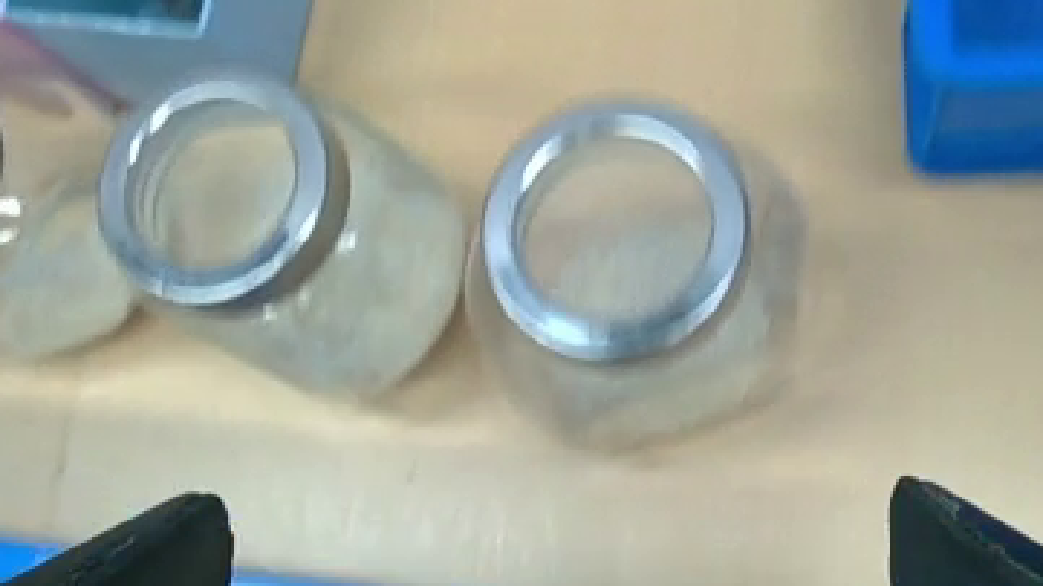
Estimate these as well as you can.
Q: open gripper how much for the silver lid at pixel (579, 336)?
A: About 6.7cm
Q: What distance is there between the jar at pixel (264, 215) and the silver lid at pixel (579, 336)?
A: About 9.7cm
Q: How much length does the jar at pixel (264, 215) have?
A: About 11.0cm
